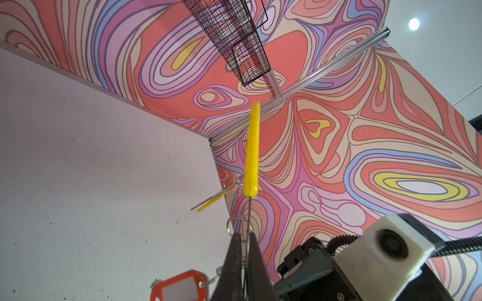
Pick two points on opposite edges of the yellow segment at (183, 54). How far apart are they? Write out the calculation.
Real size ≈ 11.6 cm
Edges: (172, 69), (195, 40)
Apparent size = √((195 − 172)² + (69 − 40)²) = 37 px
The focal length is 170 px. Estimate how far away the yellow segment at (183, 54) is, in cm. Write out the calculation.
Depth = focal length × real size / apparent size = 170 × 11.6 / 37 = 53.3 cm
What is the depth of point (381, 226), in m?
0.145
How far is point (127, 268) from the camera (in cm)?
36.7
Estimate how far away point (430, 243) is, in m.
0.121
